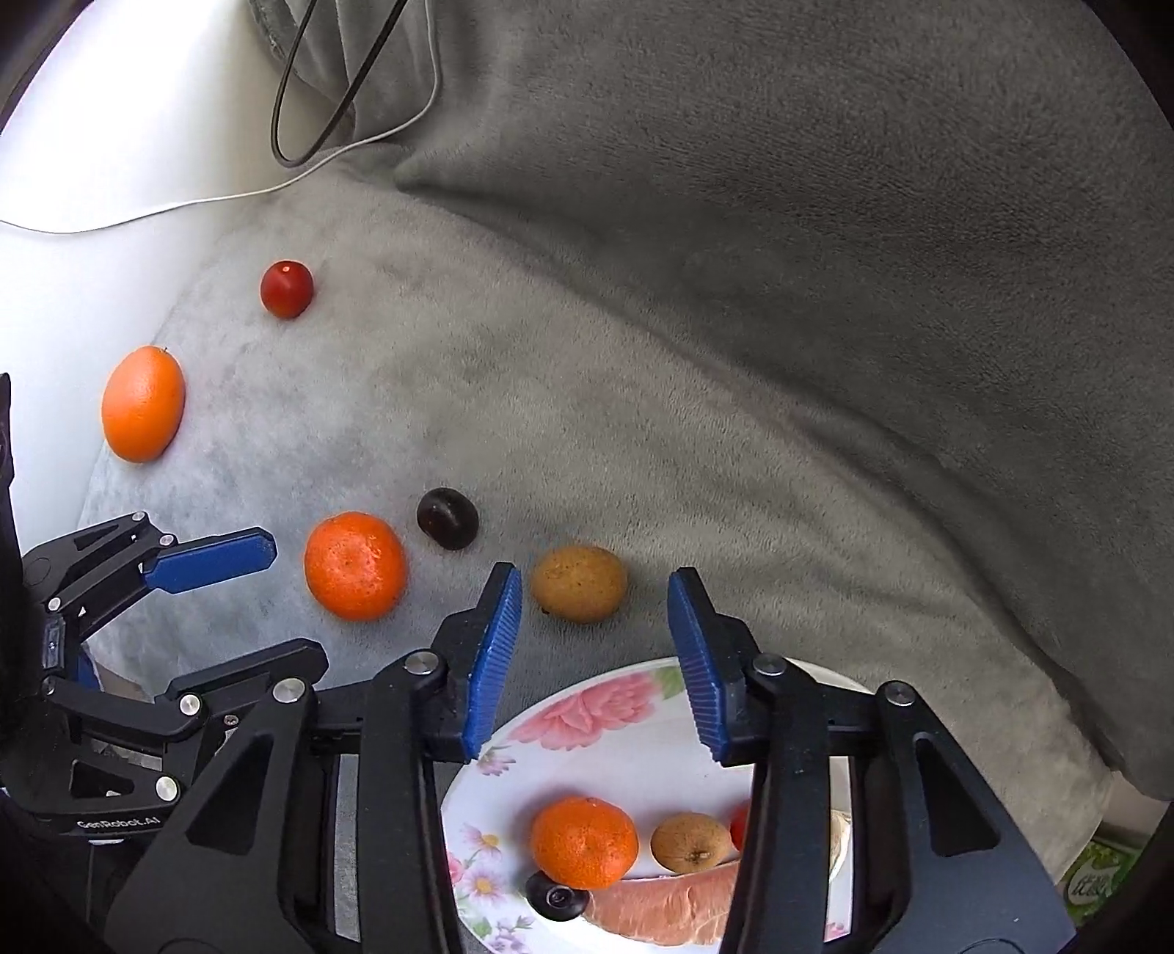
Prompt: Which direction, right or left, would a robot push the flowered plate at (617, 737) to get it to the cherry tomato at (287, 282)?
Response: Left.

Prompt: vertically in the picture, does the cherry tomato at (287, 282) go down or up to reach the brown kiwi at (690, 842)?
Response: Down.

Prompt: In comparison with the brown kiwi at (690, 842), is the cherry tomato at (287, 282) positioned left or right in the photo?
Response: Left.

Prompt: Horizontal direction for moving the brown kiwi at (690, 842) to the small dark fruit at (446, 514)? (left/right)
Response: Left.

Prompt: In comparison to the cherry tomato at (287, 282), how is the brown kiwi at (690, 842) placed relative to the camera: closer or farther?
Response: Closer.

